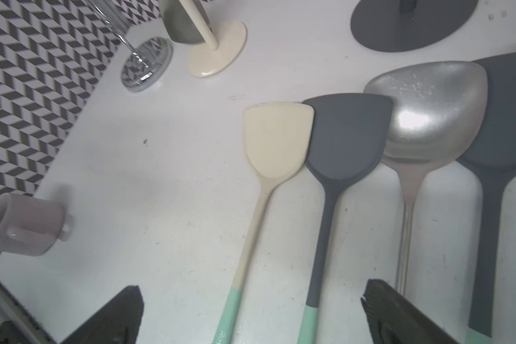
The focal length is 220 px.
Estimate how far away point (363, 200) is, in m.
0.23
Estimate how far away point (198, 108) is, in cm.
39.6
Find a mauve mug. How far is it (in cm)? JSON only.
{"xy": [20, 229], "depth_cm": 38.9}
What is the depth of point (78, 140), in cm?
53.2
